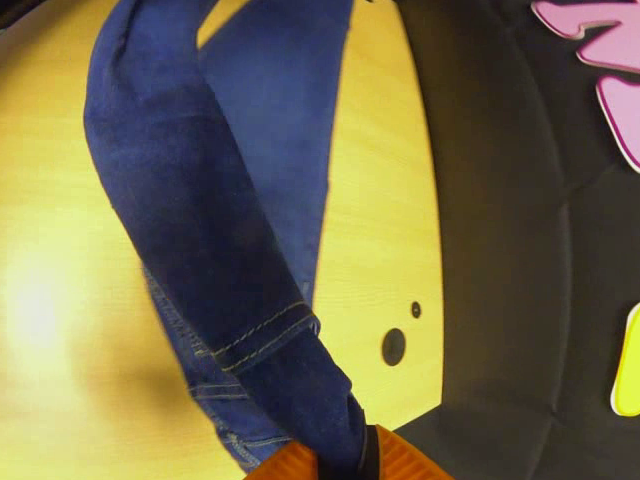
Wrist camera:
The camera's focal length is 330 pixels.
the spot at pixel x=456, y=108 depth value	501 mm
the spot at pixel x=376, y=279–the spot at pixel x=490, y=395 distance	290 mm
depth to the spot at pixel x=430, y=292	479 mm
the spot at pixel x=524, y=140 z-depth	408 mm
